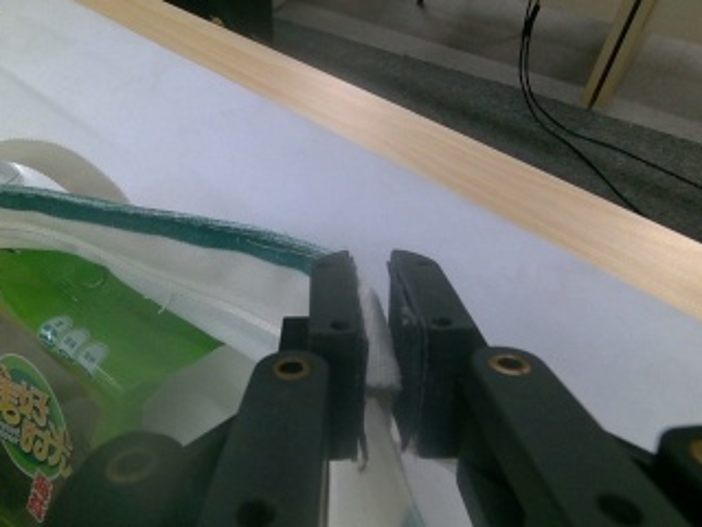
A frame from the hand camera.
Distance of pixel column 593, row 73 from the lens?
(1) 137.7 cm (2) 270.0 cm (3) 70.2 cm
1
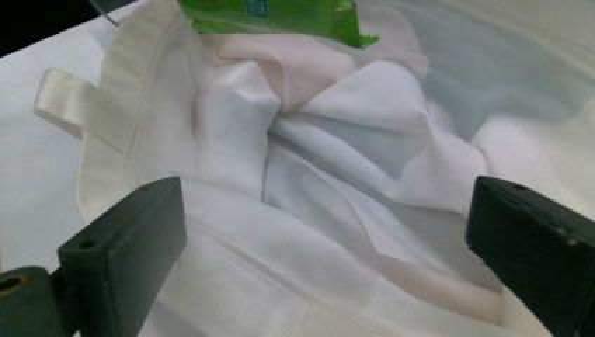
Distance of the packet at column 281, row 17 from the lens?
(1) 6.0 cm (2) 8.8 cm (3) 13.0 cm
3
